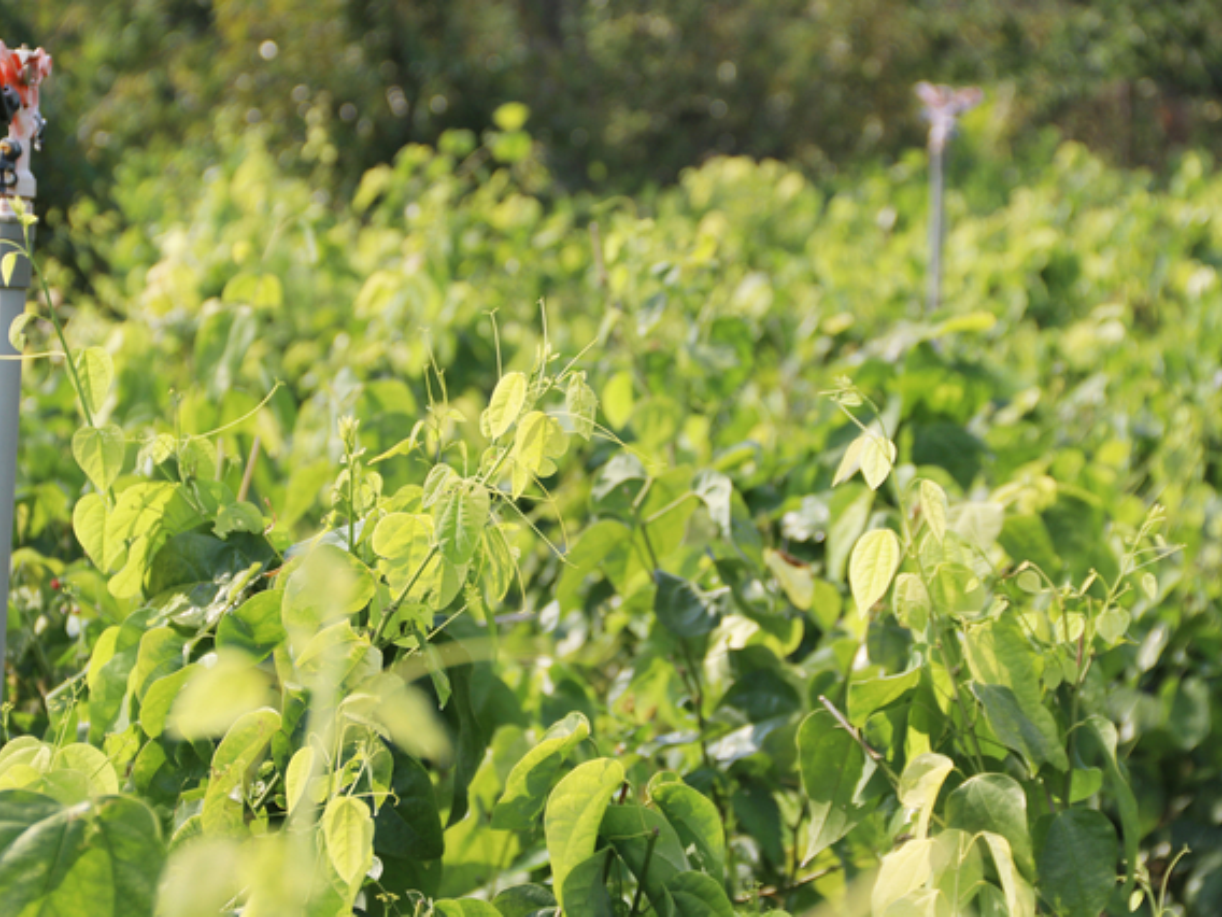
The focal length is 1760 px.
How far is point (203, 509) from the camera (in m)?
1.293
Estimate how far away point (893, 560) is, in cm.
121.1
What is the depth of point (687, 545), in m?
1.625
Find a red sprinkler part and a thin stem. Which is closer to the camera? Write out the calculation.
Red sprinkler part: pixel (16, 113), depth ≈ 127.4 cm
Thin stem: pixel (61, 339), depth ≈ 113.9 cm
Depths: 113.9 < 127.4
Closer to the camera: thin stem
